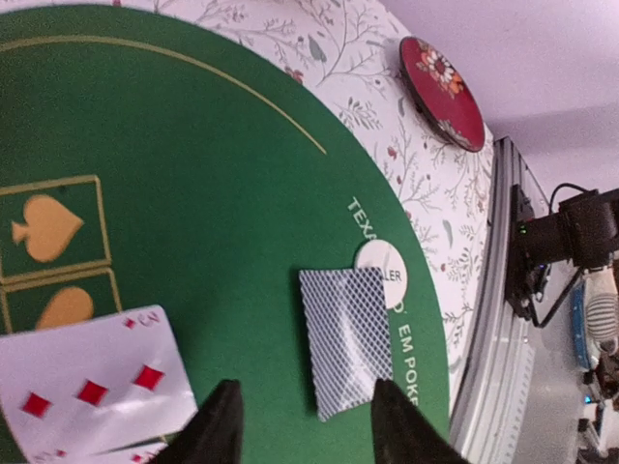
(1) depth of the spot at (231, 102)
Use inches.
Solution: 7.5 in
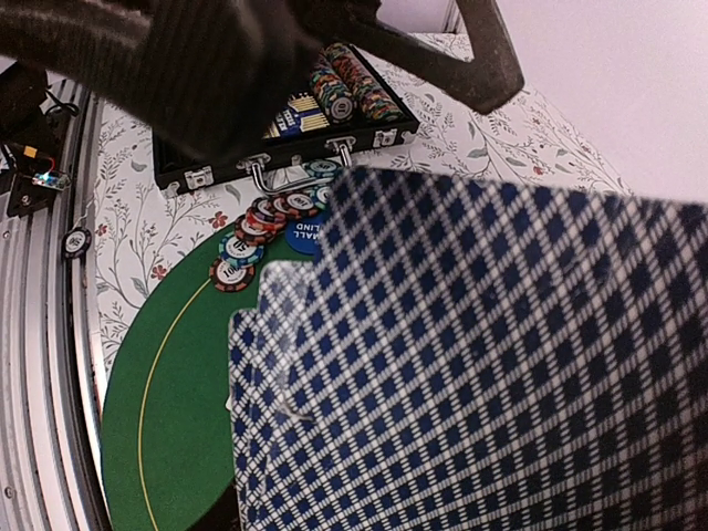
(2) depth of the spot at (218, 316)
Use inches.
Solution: 11.5 in
